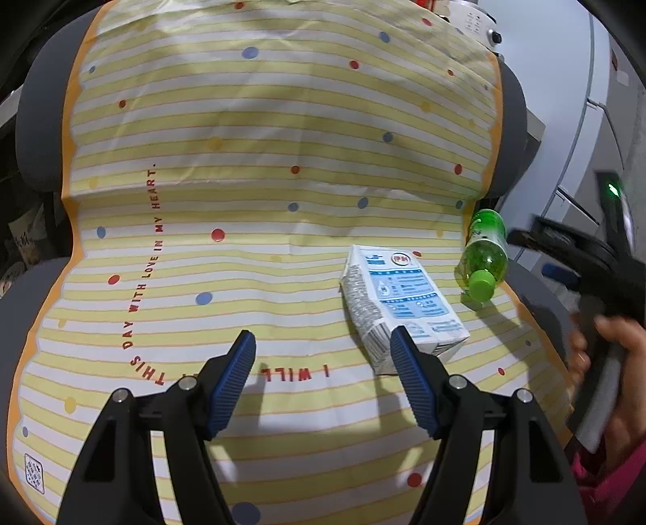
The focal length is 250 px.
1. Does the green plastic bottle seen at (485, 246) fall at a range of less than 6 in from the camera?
No
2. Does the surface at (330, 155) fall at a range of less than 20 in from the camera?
Yes
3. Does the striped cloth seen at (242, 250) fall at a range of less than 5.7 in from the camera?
No
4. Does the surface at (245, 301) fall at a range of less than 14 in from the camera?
Yes
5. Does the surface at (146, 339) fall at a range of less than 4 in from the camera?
No
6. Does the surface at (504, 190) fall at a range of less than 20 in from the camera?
Yes
